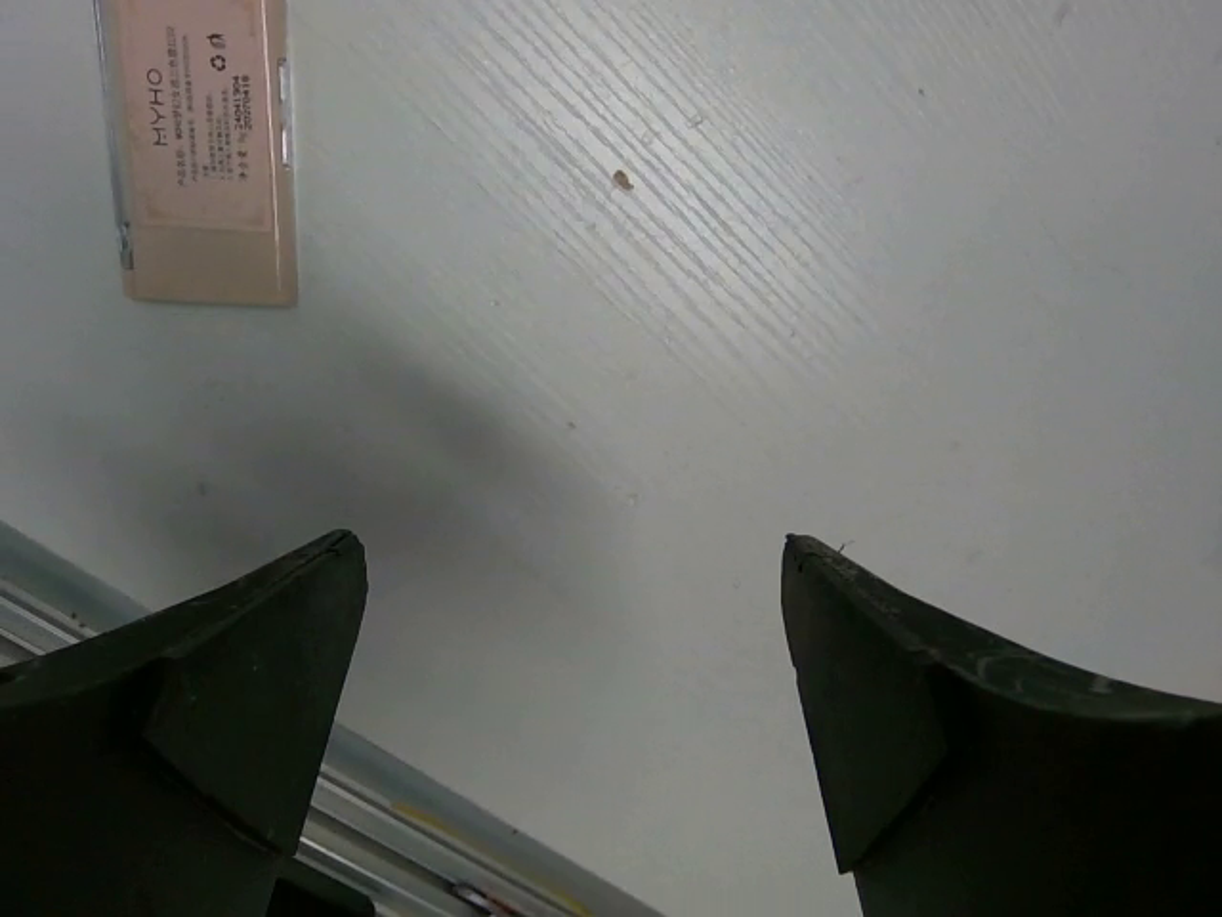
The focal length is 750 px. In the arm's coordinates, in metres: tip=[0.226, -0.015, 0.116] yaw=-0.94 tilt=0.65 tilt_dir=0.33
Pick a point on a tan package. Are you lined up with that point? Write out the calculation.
Tan package: pixel (193, 67)
Going straight down, the gripper lands at: (513, 431)
Offset right in the image ≈ -0.082 m
Offset up in the image ≈ 0.106 m
Image right, in the arm's axes = (cos(yaw), sin(yaw)) = (cos(-0.94), sin(-0.94)) = (0.590, -0.808)
Image up, in the arm's axes = (-sin(yaw), cos(yaw)) = (0.808, 0.590)
Move = offset right · image right + offset up · image up = -0.082 · (0.590, -0.808) + 0.106 · (0.808, 0.590) = (0.037, 0.129) m
Goal = tip + move = (0.226, -0.015) + (0.037, 0.129) = (0.263, 0.114) m
Distance to move = √(0.037² + 0.129²) = 0.134 m
Lined up (within 0.02 m)? 0.134 ≥ 0.02, so no
